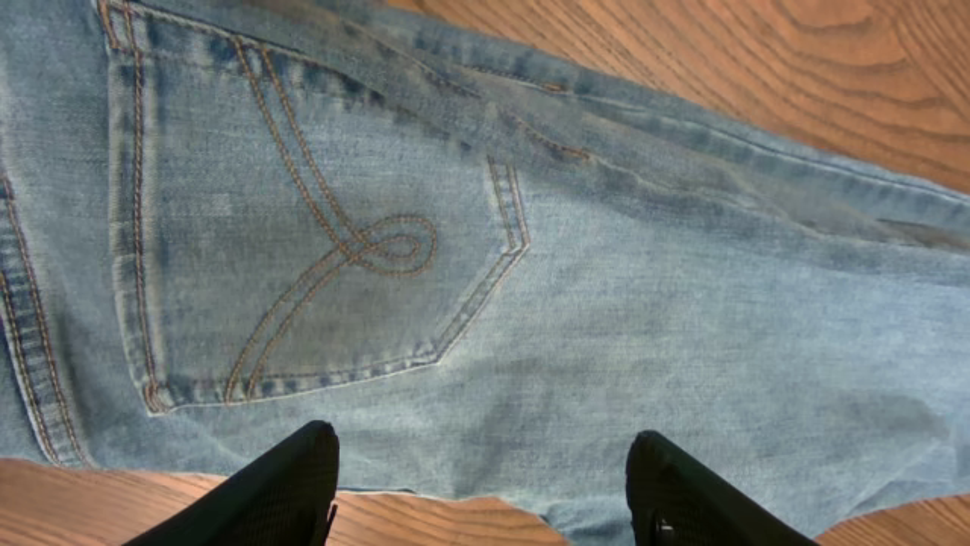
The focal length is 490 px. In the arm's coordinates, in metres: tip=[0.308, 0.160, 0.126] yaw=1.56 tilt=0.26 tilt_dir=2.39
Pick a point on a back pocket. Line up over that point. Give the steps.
Back pocket: pixel (322, 237)
Spot straight below the gripper: (430, 270)
Error right in the image ≈ -0.046 m
Error up in the image ≈ 0.017 m
Image right, in the arm's axes = (cos(yaw), sin(yaw)) = (cos(1.56), sin(1.56)) = (0.011, 1.000)
Image up, in the arm's axes = (-sin(yaw), cos(yaw)) = (-1.000, 0.011)
Move = error right · image right + error up · image up = -0.046 · (0.011, 1.000) + 0.017 · (-1.000, 0.011) = (-0.018, -0.046) m
New position = tip + move = (0.308, 0.160) + (-0.018, -0.046) = (0.290, 0.114) m
Distance to move = √((-0.018)² + (-0.046)²) = 0.049 m
Lined up before moving (within 0.02 m)? 0.049 ≥ 0.02, so no
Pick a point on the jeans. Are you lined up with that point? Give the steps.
Jeans: pixel (369, 225)
Spot straight below the gripper: (430, 270)
Error right in the image ≈ -0.027 m
Error up in the image ≈ 0.021 m
Image right, in the arm's axes = (cos(yaw), sin(yaw)) = (cos(1.56), sin(1.56)) = (0.011, 1.000)
Image up, in the arm's axes = (-sin(yaw), cos(yaw)) = (-1.000, 0.011)
Move = error right · image right + error up · image up = -0.027 · (0.011, 1.000) + 0.021 · (-1.000, 0.011) = (-0.021, -0.027) m
New position = tip + move = (0.308, 0.160) + (-0.021, -0.027) = (0.287, 0.133) m
Distance to move = √((-0.021)² + (-0.027)²) = 0.034 m
Lined up (within 0.02 m)? 0.034 ≥ 0.02, so no
